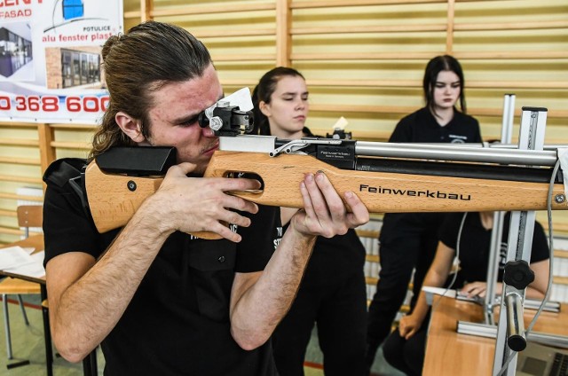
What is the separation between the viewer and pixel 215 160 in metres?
0.81

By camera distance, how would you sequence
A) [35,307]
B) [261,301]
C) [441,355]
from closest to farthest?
[261,301] → [441,355] → [35,307]

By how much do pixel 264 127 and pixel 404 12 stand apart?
52.8 inches

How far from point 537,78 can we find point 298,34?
1.46 m

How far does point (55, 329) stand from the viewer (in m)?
0.80

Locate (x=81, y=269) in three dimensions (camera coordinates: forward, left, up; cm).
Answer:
(82, 37, -15)

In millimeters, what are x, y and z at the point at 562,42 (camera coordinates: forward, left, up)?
(2490, -1558, 818)

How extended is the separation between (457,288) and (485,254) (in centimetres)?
19

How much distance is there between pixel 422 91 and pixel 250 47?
4.01 ft

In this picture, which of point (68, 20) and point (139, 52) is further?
point (68, 20)

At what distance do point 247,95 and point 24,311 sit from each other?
274cm

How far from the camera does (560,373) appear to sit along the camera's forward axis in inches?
43.6

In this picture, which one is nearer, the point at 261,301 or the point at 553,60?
the point at 261,301

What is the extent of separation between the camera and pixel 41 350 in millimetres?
2543

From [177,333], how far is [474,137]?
209 cm

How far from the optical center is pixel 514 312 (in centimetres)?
75

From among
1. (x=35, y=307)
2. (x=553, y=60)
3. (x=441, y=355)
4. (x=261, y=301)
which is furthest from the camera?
(x=35, y=307)

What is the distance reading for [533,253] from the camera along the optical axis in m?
1.57

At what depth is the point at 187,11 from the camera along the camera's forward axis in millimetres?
3094

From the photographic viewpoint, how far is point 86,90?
10.9 ft

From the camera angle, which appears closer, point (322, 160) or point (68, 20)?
point (322, 160)

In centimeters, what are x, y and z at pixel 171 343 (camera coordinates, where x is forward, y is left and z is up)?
(86, 22, -30)

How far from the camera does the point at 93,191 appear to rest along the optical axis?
0.86 m
